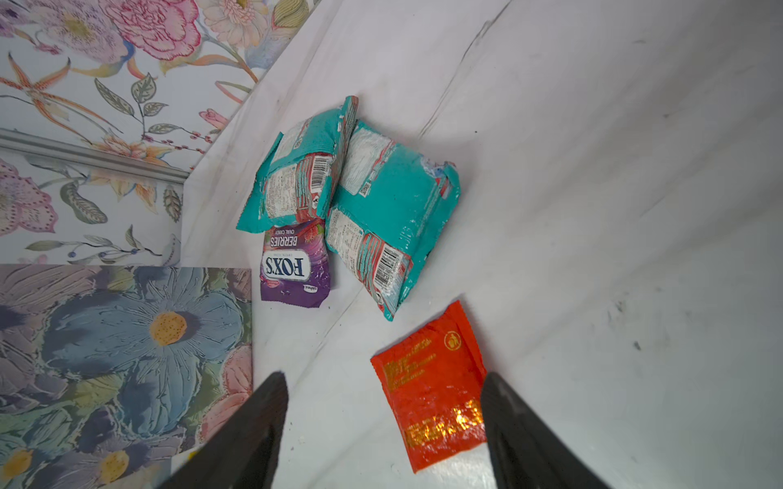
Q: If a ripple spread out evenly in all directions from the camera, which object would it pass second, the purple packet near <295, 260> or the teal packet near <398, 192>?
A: The purple packet
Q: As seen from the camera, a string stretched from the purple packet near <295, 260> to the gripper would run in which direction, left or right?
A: Right
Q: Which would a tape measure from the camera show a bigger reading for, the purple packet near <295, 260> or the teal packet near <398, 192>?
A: The purple packet
